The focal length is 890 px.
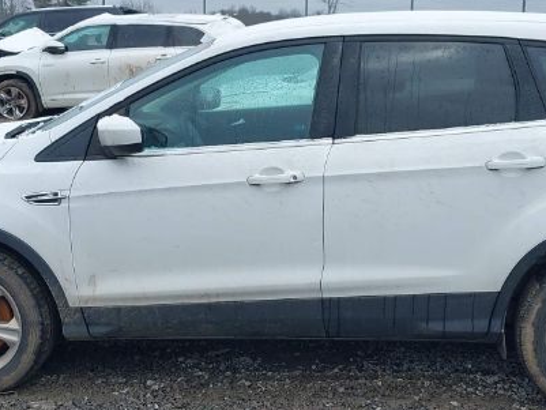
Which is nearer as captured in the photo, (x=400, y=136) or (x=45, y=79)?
(x=400, y=136)

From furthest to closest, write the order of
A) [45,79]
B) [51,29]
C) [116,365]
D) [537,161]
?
1. [51,29]
2. [45,79]
3. [116,365]
4. [537,161]

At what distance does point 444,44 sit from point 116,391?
7.54 feet

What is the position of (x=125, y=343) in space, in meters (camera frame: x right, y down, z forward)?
(-0.81, 0.76, 5.05)

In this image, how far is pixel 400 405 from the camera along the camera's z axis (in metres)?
4.25

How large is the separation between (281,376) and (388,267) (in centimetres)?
93

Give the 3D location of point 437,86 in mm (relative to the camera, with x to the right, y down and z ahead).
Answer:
(765, -549, 4081)

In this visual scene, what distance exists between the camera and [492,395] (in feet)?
14.2

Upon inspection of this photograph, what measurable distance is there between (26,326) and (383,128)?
75.0 inches

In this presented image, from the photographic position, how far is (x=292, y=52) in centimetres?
421

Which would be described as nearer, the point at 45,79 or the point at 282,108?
the point at 282,108

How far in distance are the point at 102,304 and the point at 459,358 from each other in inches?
74.8

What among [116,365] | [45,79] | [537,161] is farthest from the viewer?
[45,79]

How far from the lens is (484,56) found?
4083 mm

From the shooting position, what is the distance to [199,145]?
4.17 meters

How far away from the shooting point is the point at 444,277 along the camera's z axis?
403 cm

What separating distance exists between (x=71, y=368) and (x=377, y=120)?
2054 millimetres

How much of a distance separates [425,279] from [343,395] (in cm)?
74

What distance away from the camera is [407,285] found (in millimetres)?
4058

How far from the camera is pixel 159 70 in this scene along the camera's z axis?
435 cm

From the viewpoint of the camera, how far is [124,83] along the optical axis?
446 centimetres

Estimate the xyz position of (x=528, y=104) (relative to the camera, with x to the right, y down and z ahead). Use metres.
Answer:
(1.17, -0.46, 4.01)
